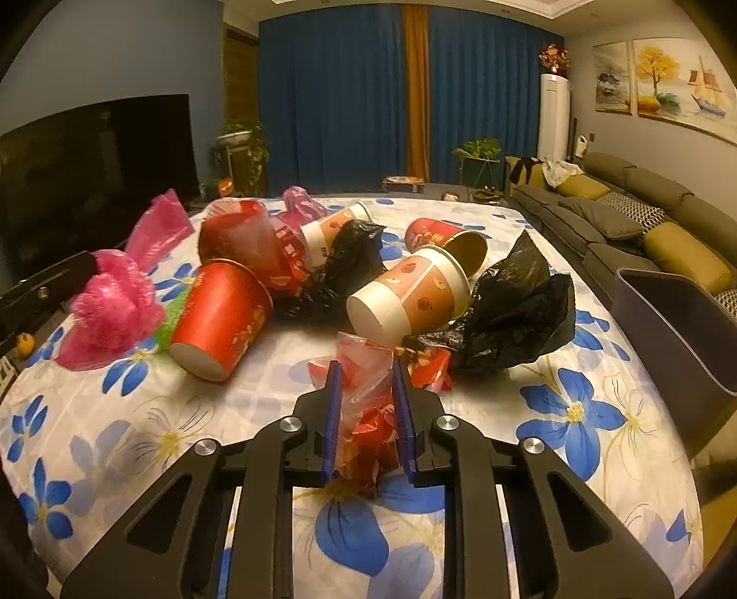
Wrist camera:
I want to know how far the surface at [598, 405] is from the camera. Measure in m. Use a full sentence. From the viewpoint of this photo, the surface at [598, 405] is 0.152 meters away.
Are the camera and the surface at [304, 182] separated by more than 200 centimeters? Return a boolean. True
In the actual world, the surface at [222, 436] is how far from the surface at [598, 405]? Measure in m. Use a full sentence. A straight line from the surface at [222, 436] to the surface at [598, 405] would be 0.267 meters long.
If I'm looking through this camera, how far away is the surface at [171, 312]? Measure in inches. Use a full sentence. The depth of the surface at [171, 312] is 10.1 inches.
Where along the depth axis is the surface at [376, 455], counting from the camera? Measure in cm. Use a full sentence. The camera is separated from the surface at [376, 455] by 12.3 centimeters.
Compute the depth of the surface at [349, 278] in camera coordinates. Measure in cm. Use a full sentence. The distance from the camera to the surface at [349, 278] is 23.8 centimeters.
